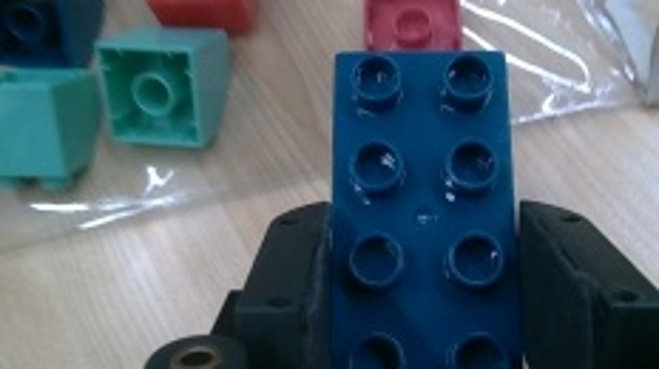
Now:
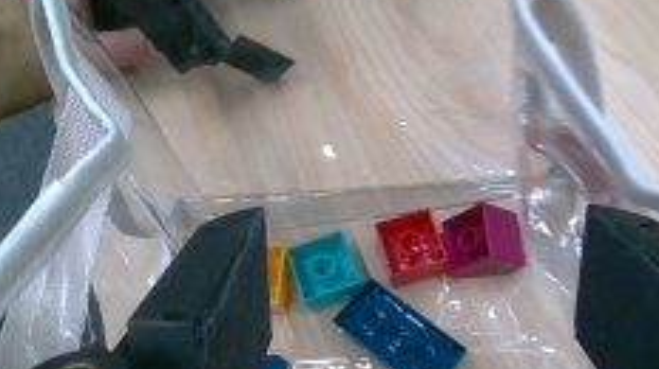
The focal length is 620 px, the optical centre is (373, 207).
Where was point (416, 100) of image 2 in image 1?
out of view
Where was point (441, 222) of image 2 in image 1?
out of view
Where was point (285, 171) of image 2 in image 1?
out of view
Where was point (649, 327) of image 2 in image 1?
on the gripper
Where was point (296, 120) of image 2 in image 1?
out of view
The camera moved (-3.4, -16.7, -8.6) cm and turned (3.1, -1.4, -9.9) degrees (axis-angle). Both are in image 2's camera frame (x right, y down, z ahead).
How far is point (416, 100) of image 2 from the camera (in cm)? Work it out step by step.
Match in image 1: out of view, so can't triangulate
Estimated depth ≈ 39.3 cm
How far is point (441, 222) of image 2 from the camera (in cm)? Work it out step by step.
Match in image 1: out of view, so can't triangulate
Estimated depth ≈ 34.3 cm
